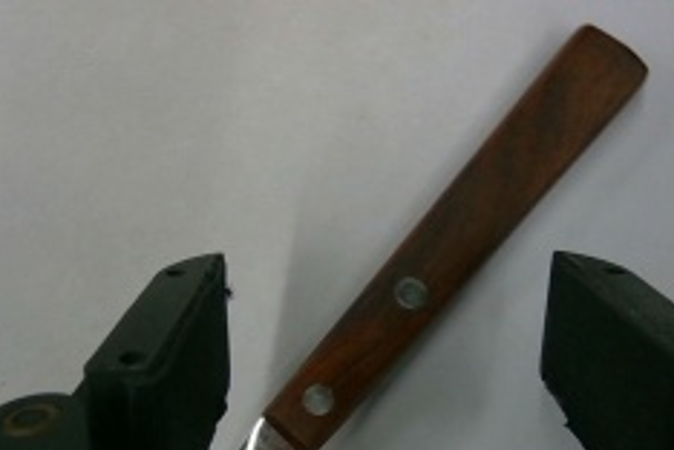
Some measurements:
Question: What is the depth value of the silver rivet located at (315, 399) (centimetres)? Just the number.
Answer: 12.0

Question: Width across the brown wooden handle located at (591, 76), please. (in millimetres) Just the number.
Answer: 14

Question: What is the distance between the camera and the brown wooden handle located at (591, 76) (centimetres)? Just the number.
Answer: 11.7

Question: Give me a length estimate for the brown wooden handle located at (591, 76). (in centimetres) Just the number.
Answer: 9.7

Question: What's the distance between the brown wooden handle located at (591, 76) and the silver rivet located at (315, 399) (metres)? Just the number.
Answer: 0.080

